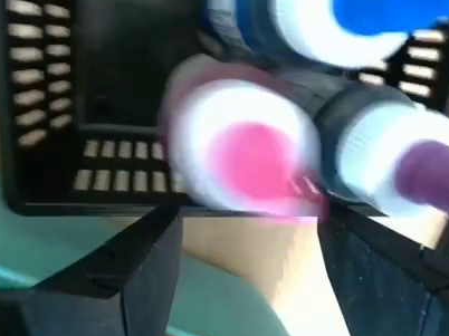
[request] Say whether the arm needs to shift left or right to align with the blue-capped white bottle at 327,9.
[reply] That's right.
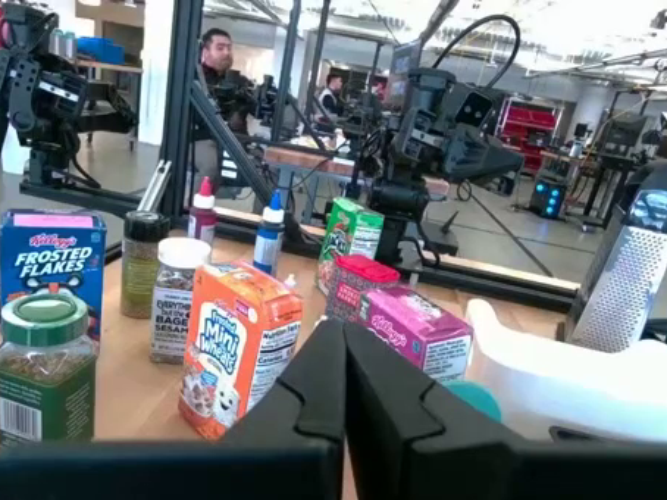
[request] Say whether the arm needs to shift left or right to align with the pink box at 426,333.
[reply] That's right.
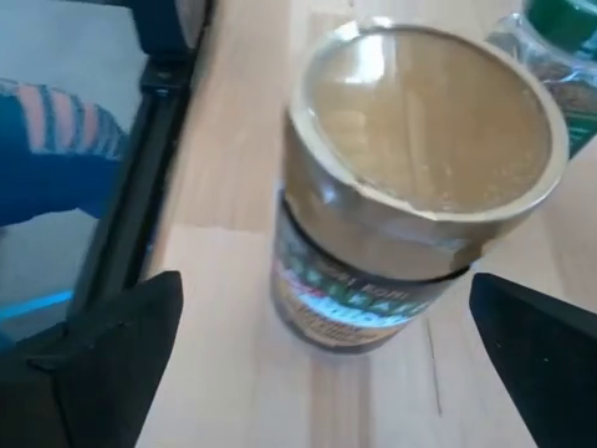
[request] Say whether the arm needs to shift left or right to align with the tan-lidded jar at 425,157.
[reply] That's right.
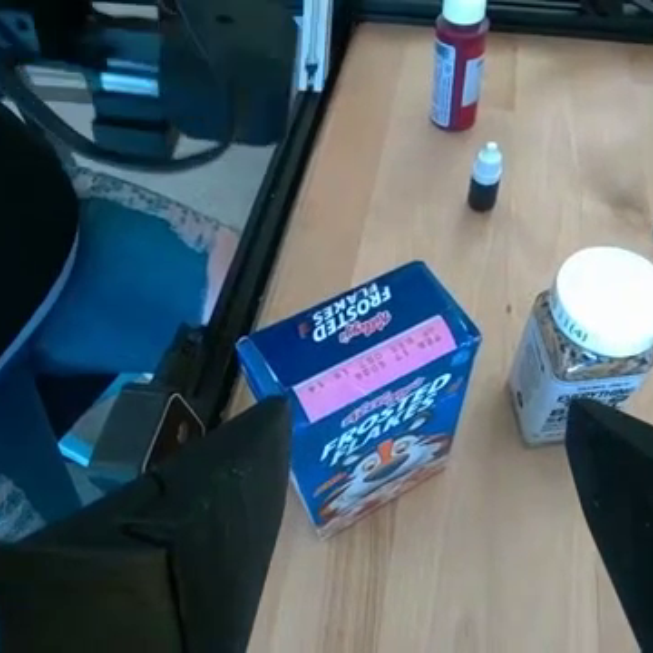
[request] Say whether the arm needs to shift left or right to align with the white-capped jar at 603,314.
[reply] That's right.
